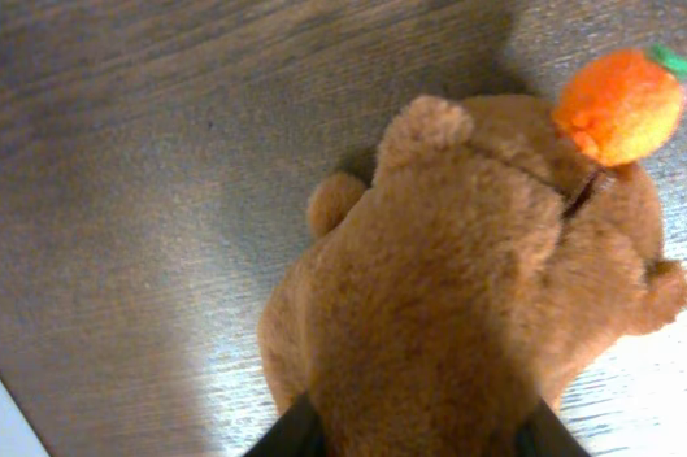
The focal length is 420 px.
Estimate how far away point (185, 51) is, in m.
0.13
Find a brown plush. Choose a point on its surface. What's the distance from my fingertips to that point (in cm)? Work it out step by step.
Where the fingertips would meet: at (404, 386), depth ≈ 9.5 cm
Brown plush: at (456, 296), depth ≈ 7.6 cm
Forward = object depth - fingertip depth = 7.6 - 9.5 = -1.9 cm
Right of the fingertips ≈ 0.9 cm
Down from the fingertips ≈ -2.3 cm
Straight-line distance = √(forward² + right² + down²) = √((-1.9)² + 0.9² + (-2.3)²) = 3.1 cm
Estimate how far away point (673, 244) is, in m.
0.14
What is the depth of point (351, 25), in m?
0.12
